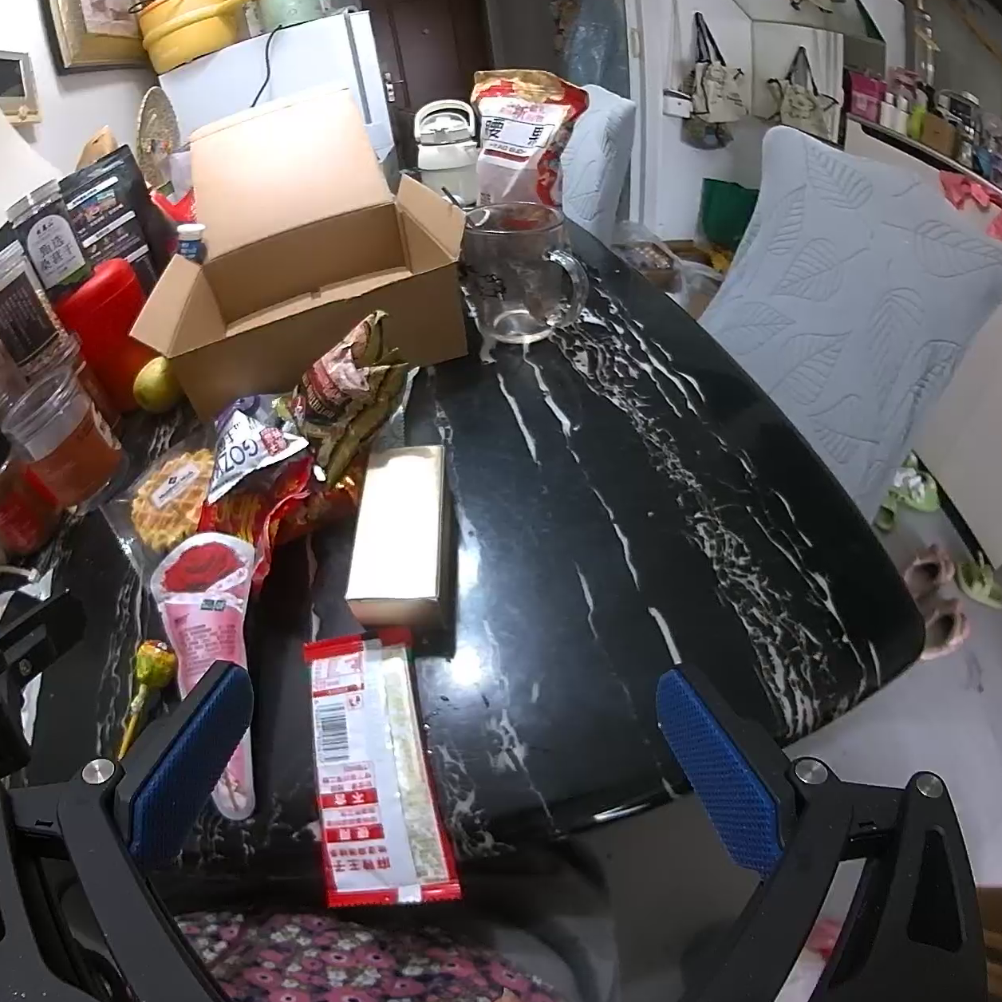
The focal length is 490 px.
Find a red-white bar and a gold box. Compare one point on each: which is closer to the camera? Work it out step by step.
Red-white bar: at (378, 766), depth ≈ 20.2 cm
Gold box: at (402, 526), depth ≈ 24.9 cm
Depths: 20.2 < 24.9
Closer: red-white bar
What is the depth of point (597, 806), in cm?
18.7
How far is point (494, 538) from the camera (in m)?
0.285
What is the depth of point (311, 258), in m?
0.499
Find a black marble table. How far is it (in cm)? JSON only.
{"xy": [625, 495], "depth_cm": 29.2}
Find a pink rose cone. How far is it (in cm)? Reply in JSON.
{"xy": [207, 614], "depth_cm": 23.9}
